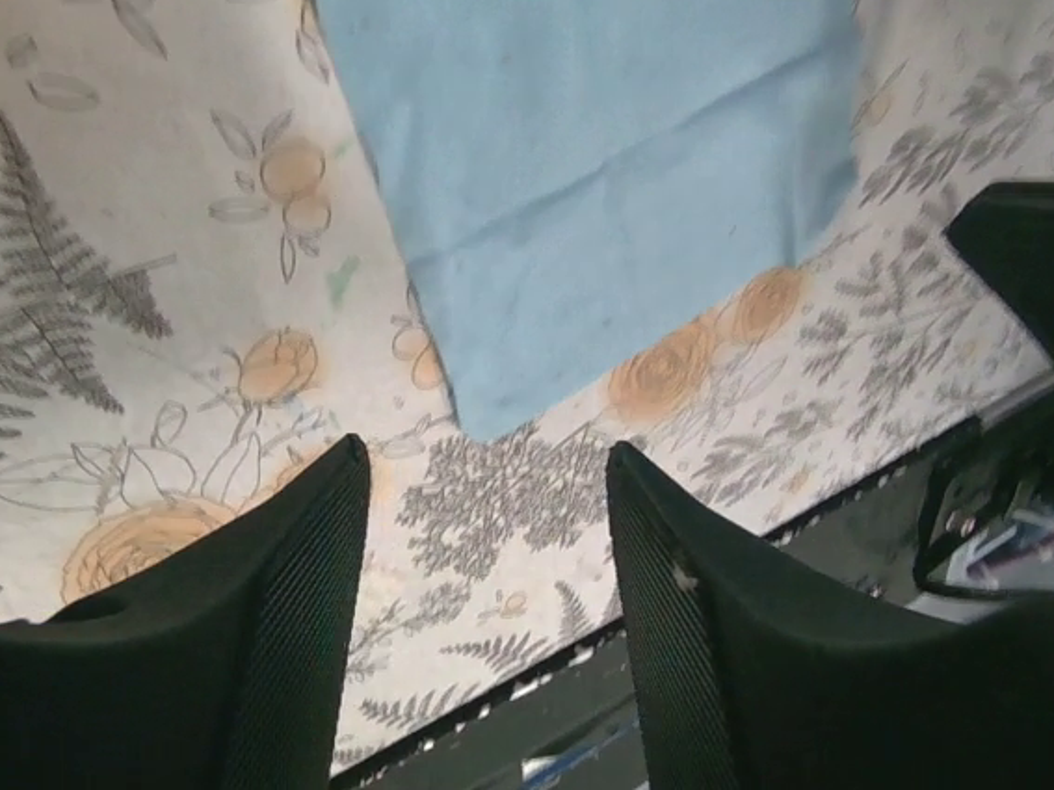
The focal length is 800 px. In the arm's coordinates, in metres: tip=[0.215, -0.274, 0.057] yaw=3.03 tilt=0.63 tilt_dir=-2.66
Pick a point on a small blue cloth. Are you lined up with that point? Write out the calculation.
Small blue cloth: at (593, 47)
Spot straight below the gripper: (383, 339)
Gap right in the image ≈ 0.053 m
Gap up in the image ≈ 0.060 m
Image right, in the arm's axes = (cos(yaw), sin(yaw)) = (cos(3.03), sin(3.03)) = (-0.994, 0.111)
Image up, in the arm's axes = (-sin(yaw), cos(yaw)) = (-0.111, -0.994)
Move = gap right × image right + gap up × image up = 0.053 × (-0.994, 0.111) + 0.060 × (-0.111, -0.994) = (-0.059, -0.054) m
Target = tip + move = (0.215, -0.274) + (-0.059, -0.054) = (0.156, -0.328) m
Distance to move = √((-0.059)² + (-0.054)²) = 0.080 m
Lined up (within 0.02 m)? 0.080 ≥ 0.02, so no
